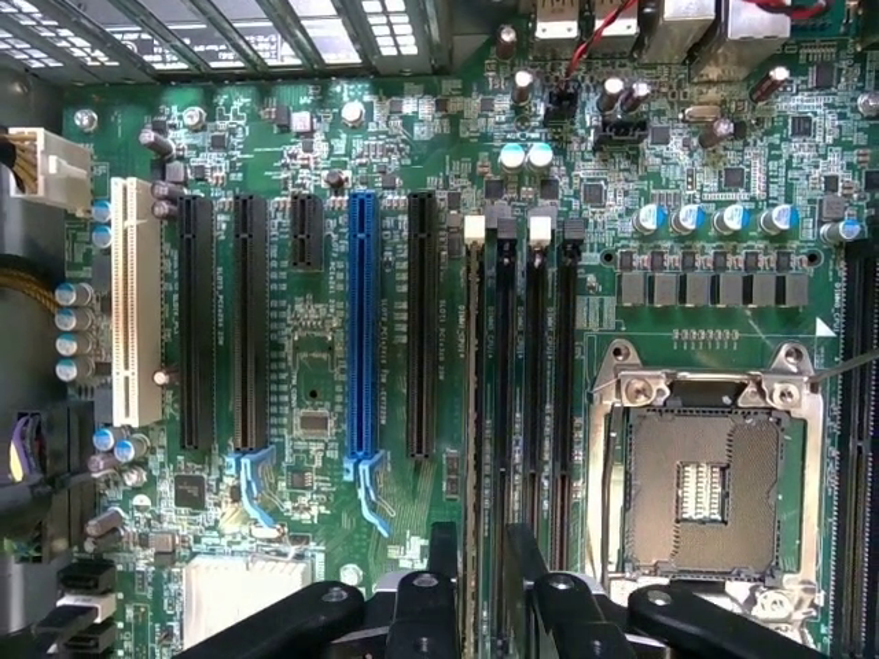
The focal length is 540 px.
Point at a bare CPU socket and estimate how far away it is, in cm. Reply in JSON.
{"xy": [701, 481], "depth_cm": 18.3}
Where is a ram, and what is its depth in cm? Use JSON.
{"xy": [475, 412], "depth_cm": 18.4}
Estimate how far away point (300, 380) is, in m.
0.196
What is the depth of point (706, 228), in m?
0.181
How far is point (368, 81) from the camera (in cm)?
19.0
